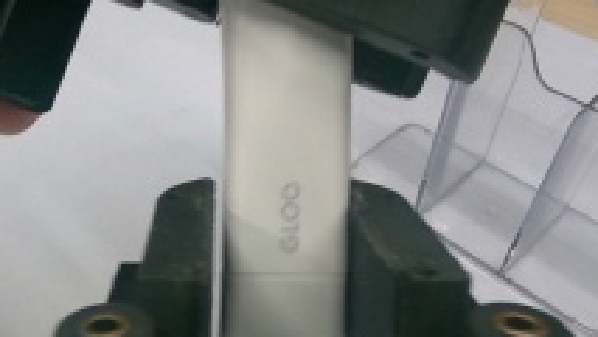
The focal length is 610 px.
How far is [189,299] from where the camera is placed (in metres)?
0.072

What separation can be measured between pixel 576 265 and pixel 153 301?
0.621 ft

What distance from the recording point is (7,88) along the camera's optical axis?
0.369ft

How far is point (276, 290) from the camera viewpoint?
0.296 feet

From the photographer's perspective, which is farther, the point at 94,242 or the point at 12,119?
the point at 94,242

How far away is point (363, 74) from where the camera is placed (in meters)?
0.122

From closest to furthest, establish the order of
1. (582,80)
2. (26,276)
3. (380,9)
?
1. (380,9)
2. (26,276)
3. (582,80)

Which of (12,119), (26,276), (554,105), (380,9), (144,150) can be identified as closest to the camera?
(380,9)

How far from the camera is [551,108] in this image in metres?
0.200

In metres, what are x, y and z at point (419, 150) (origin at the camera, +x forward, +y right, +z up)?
(0.310, 0.058, 0.009)

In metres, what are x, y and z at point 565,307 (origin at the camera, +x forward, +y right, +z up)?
(0.236, 0.097, -0.051)

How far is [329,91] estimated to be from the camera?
9.1cm

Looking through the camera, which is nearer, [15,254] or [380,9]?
[380,9]

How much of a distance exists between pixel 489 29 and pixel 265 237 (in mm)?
42

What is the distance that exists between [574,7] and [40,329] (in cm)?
23.2

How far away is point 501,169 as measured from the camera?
0.742ft

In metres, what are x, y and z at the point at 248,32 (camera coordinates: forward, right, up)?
(0.090, -0.008, 0.020)

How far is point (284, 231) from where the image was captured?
0.299ft

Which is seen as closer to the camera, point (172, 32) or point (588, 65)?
point (588, 65)

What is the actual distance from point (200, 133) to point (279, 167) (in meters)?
0.221

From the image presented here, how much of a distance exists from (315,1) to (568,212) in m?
0.163

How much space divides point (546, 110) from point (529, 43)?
0.022m

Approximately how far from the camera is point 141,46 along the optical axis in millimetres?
364
